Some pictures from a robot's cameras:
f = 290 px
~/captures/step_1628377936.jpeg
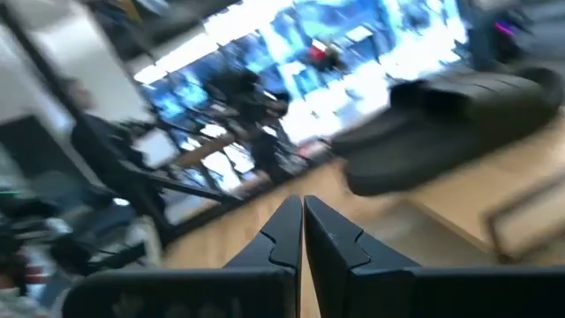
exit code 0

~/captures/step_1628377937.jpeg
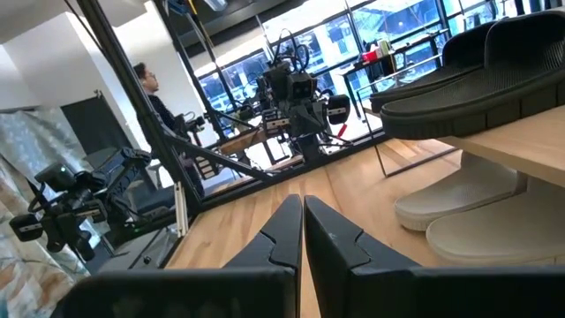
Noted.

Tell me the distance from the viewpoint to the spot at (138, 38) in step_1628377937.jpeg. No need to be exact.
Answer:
I'd say 10 feet.
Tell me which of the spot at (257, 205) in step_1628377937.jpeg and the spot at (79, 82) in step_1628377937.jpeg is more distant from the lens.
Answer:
the spot at (79, 82) in step_1628377937.jpeg
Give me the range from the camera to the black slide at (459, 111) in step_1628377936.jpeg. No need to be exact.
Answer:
Depth: 1 foot.
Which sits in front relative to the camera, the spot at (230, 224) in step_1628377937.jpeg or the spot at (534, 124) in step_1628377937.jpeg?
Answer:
Should be the spot at (534, 124) in step_1628377937.jpeg.
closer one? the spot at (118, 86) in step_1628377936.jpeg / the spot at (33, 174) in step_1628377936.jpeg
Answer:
Going with the spot at (33, 174) in step_1628377936.jpeg.
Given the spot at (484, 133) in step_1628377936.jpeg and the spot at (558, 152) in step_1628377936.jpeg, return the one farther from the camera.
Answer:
The spot at (484, 133) in step_1628377936.jpeg lies farther out.
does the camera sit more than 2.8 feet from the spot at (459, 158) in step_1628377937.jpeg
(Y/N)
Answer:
N
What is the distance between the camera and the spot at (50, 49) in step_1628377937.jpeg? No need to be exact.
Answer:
It's roughly 9 feet from the lens.
